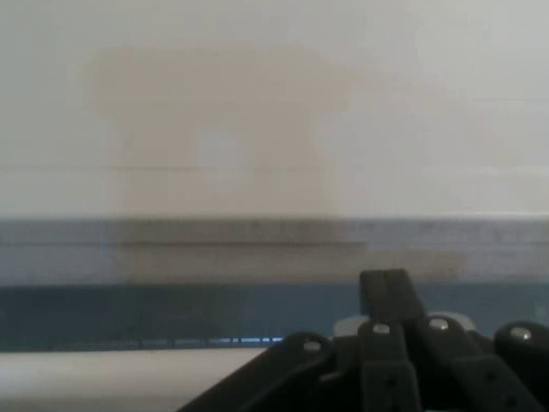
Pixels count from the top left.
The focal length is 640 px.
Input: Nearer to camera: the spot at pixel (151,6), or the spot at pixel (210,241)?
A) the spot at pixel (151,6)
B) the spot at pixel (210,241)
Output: B)
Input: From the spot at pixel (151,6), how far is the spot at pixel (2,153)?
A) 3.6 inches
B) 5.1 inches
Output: A)
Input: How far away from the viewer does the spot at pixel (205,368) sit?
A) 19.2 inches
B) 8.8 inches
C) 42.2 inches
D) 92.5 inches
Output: B)
